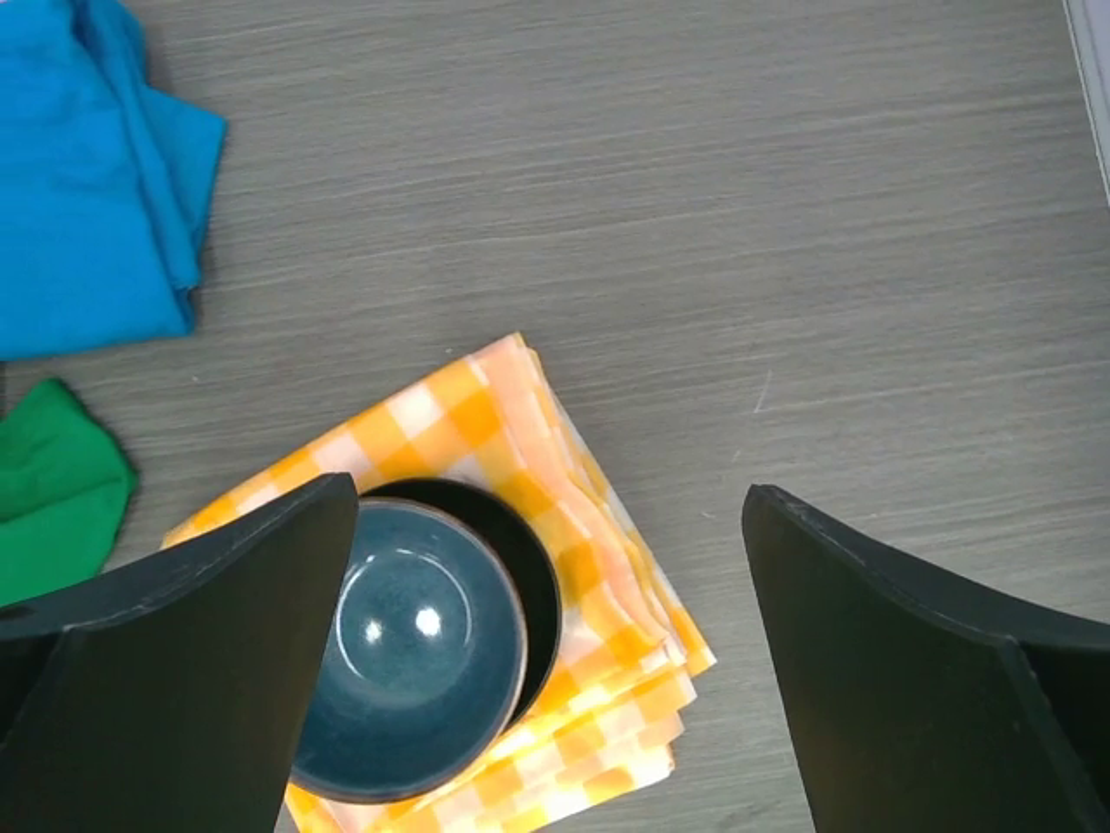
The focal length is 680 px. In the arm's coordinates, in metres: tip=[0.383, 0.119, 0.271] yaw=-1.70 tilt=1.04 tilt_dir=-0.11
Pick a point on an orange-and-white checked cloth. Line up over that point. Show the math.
Orange-and-white checked cloth: pixel (483, 424)
Spot straight below the gripper: (561, 516)
Error right in the image: about -0.045 m
Error up in the image: about 0.051 m
Image right, in the arm's axes = (cos(yaw), sin(yaw)) = (cos(-1.70), sin(-1.70)) = (-0.129, -0.992)
Image up, in the arm's axes = (-sin(yaw), cos(yaw)) = (0.992, -0.129)
Move = error right * image right + error up * image up = -0.045 * (-0.129, -0.992) + 0.051 * (0.992, -0.129) = (0.056, 0.038) m
Goal = tip + move = (0.383, 0.119) + (0.056, 0.038) = (0.439, 0.157) m
Distance to move = sqrt(0.056^2 + 0.038^2) = 0.068 m
Lined up before the move (within 0.02 m)? 0.068 >= 0.02, so no
